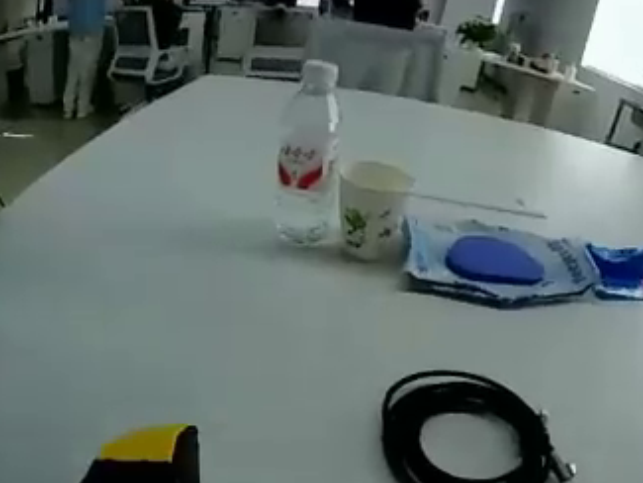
How far from the camera would you say the spot at pixel <452, 392> is?

I'd say 26.4 centimeters.

How far from the camera would you say the spot at pixel <414, 476> is?

I'd say 21.3 centimeters.

How far from the camera would you say the spot at pixel <642, 398> is?

I'd say 25.6 centimeters.

How far from the camera would you say the spot at pixel <632, 464> is?

I'd say 20.6 centimeters.

How far from the camera would you say the spot at pixel <127, 74> is?

I'd say 258.8 centimeters.

How far from the camera would you say the spot at pixel <190, 177> is?

I'd say 53.8 centimeters.

